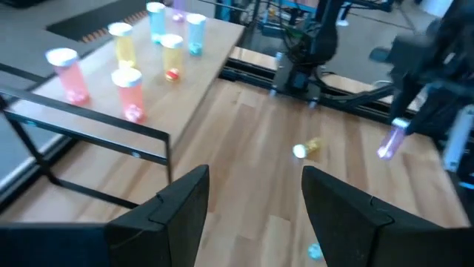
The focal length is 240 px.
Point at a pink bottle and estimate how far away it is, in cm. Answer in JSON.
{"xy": [61, 56], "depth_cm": 25.6}
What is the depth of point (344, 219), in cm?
7.4
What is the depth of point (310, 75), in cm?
60.2
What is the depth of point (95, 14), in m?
2.629
